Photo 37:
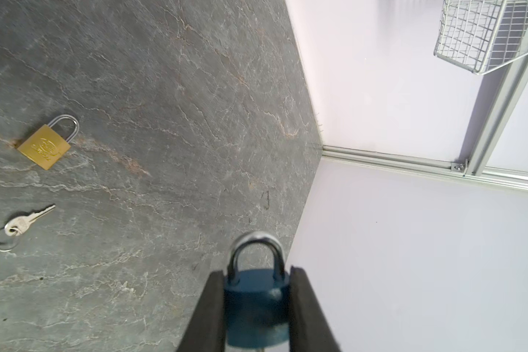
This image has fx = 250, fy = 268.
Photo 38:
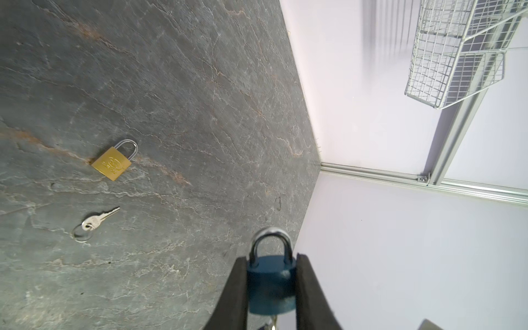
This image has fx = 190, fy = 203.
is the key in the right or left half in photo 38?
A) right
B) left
B
